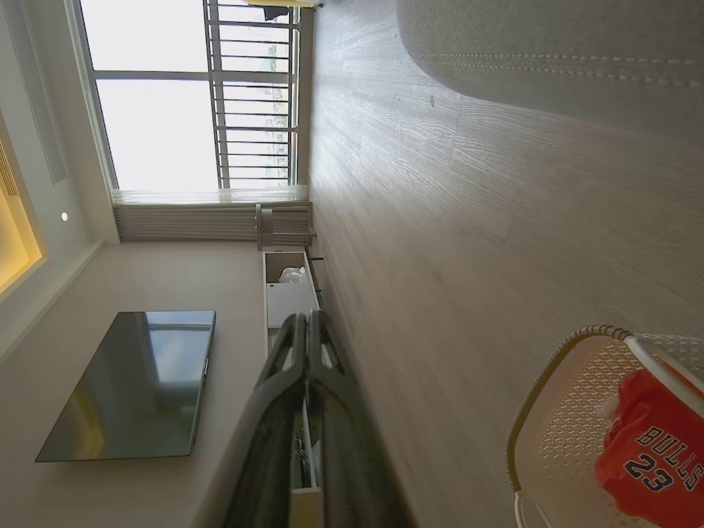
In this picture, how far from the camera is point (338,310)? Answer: roughly 245.0 cm
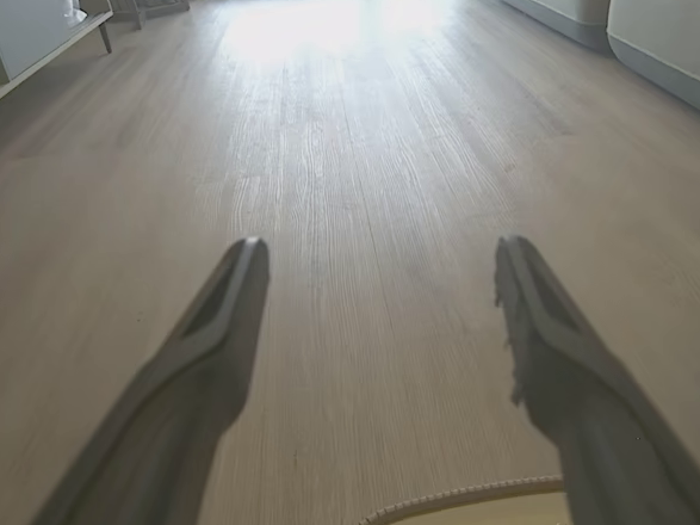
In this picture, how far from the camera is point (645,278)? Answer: roughly 88.4 cm
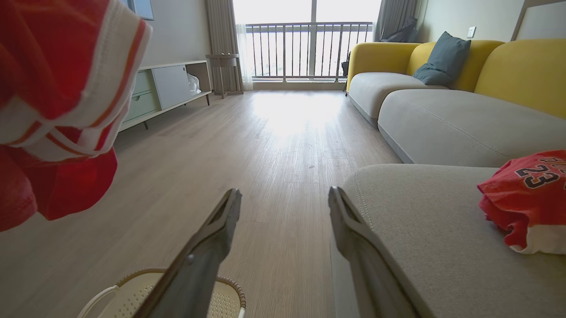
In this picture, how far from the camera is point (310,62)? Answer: roughly 351.0 cm
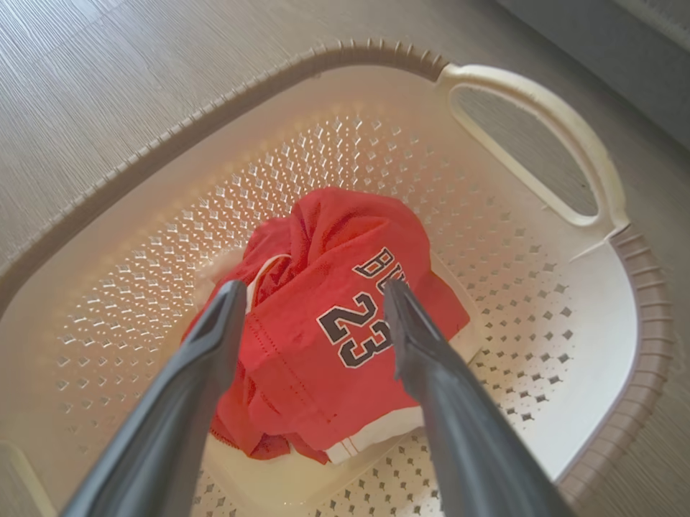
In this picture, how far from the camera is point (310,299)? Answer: roughly 20.1 cm
